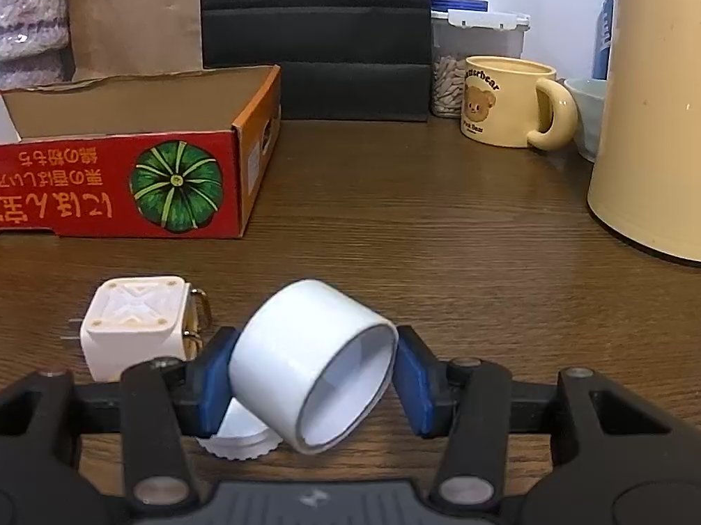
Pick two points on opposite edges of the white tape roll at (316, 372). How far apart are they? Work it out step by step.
Actual size ≈ 3.8 cm
Opposite edges: (265, 425), (357, 301)
Size in pixels = √((357 - 265)² + (425 - 301)²) = 154 px
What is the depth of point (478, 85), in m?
0.47
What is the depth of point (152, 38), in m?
0.59
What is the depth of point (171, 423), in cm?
7.3
